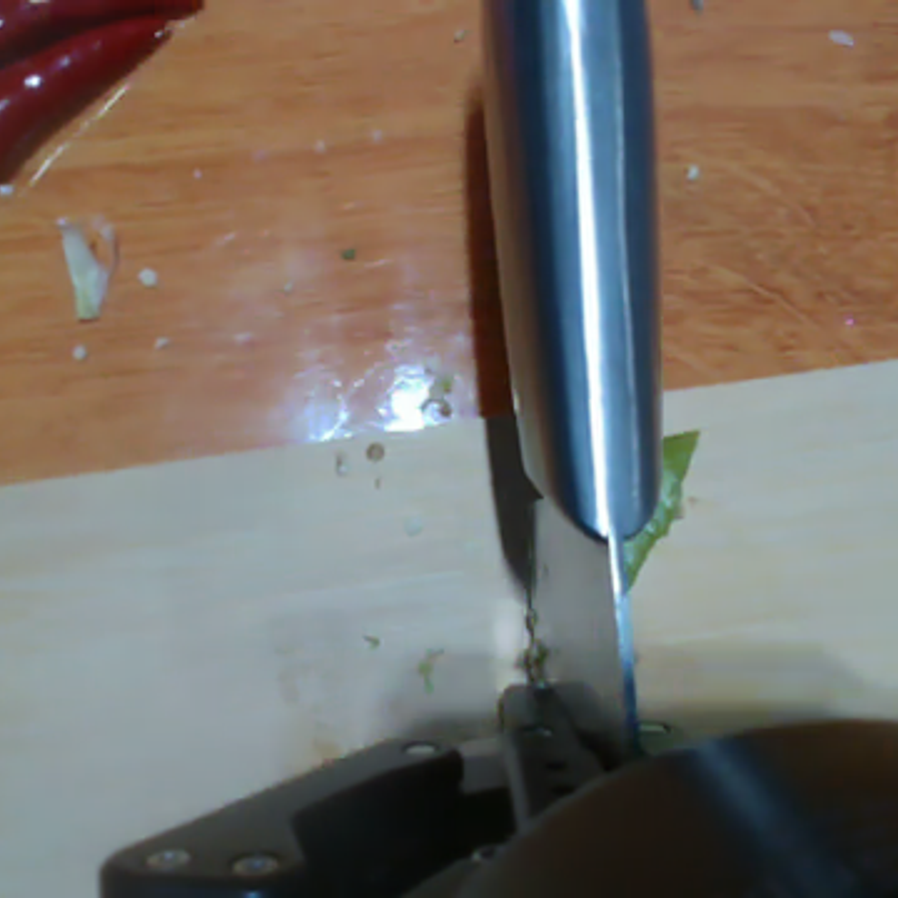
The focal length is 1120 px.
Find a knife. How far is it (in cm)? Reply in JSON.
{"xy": [569, 91], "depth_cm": 15.7}
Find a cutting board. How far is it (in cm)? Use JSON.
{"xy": [71, 652], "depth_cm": 23.3}
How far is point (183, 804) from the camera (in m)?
0.228
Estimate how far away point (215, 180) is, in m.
0.265
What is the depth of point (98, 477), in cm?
23.8
